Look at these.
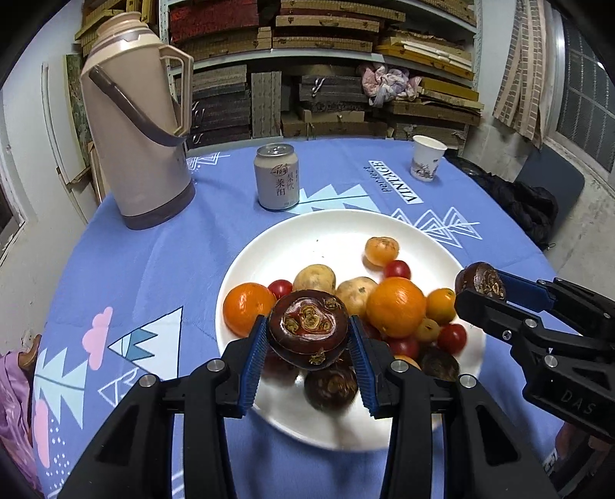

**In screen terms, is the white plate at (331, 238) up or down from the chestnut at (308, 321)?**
up

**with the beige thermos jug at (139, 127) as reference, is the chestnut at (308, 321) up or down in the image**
down

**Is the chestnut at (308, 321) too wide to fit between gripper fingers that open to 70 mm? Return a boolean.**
false

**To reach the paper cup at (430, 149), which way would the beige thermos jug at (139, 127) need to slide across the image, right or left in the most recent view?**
right

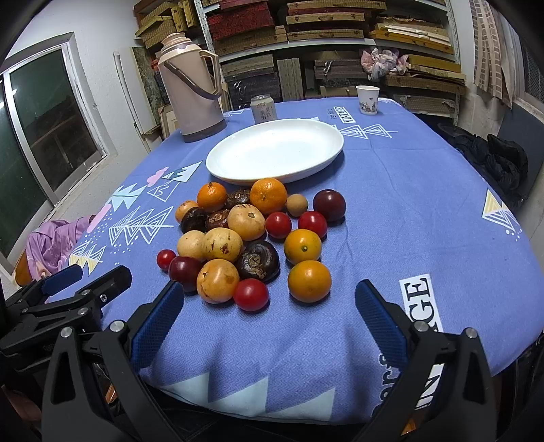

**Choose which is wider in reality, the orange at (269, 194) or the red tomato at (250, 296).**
the orange

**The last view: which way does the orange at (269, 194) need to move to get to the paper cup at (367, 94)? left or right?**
right

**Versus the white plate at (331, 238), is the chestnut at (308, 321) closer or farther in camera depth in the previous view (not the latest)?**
closer

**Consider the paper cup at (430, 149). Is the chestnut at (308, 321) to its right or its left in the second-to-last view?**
left

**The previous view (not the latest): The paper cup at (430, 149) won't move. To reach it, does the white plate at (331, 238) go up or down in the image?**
up

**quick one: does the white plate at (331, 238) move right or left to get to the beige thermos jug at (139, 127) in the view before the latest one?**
left

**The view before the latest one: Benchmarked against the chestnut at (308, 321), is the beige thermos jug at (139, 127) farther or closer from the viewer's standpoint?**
farther

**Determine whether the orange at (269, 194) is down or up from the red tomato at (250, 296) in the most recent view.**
up

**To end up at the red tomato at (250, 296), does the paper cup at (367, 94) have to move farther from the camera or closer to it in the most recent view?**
closer

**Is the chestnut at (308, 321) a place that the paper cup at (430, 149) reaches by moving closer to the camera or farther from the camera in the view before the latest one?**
closer

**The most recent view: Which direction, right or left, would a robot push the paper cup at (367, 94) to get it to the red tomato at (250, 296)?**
left

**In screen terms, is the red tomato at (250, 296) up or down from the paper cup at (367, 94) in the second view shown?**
down

